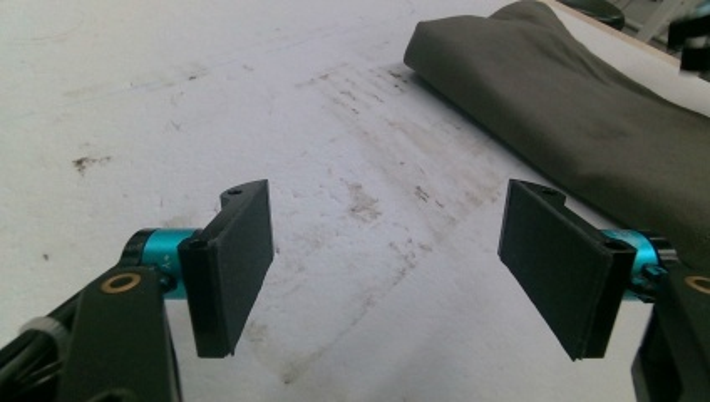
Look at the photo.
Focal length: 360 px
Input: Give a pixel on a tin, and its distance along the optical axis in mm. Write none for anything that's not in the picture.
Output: none
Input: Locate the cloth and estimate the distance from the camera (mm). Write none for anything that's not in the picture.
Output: [578, 108], 230 mm
